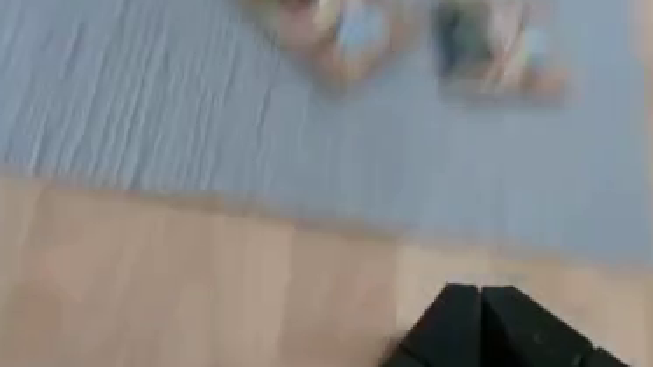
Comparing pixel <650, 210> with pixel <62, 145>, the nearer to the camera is pixel <62, 145>.
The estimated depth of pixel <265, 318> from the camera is 0.23 m.
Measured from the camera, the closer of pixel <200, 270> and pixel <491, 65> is pixel <200, 270>.
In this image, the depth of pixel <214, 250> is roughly 0.23 m.
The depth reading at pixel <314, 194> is 0.25 m.
